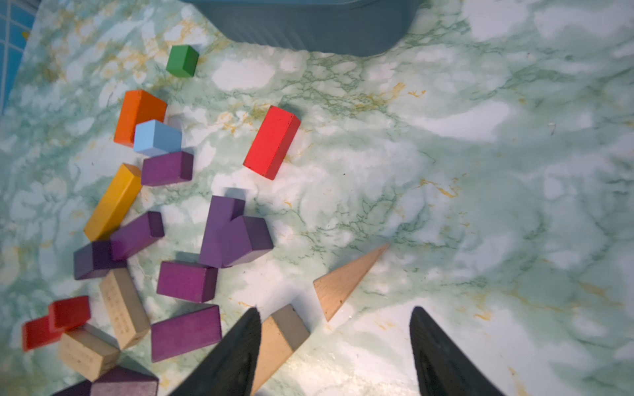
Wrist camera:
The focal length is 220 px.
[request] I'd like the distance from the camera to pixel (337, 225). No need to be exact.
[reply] 0.19 meters
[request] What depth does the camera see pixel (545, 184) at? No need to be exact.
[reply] 0.15 meters
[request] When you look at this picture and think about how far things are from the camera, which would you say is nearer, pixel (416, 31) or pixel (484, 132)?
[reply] pixel (484, 132)
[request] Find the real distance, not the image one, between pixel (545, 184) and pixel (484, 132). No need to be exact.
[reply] 0.05 meters
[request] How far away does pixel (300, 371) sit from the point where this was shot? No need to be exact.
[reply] 0.17 meters
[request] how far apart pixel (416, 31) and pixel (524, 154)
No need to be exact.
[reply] 0.13 meters
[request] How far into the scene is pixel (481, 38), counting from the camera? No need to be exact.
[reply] 0.18 meters
